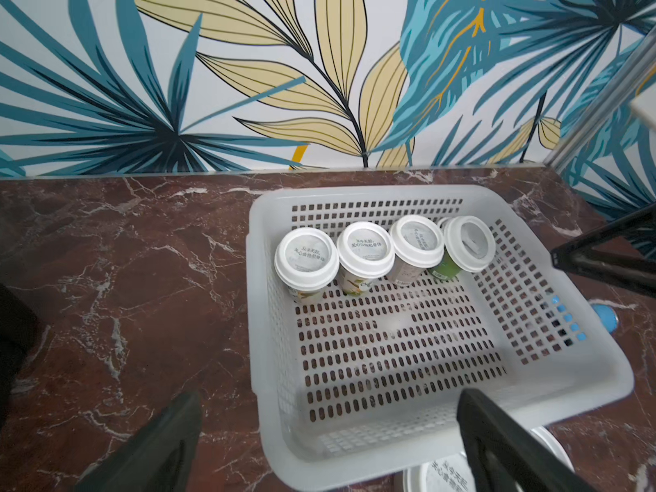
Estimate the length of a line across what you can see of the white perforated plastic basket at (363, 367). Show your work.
Actual size ≈ 26.7 cm
Edge pixels: (390, 186), (458, 451)
Size in the image = √((458 - 390)² + (451 - 186)²) = 274 px
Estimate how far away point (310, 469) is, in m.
0.179
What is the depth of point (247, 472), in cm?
25.4
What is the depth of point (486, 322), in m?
0.381
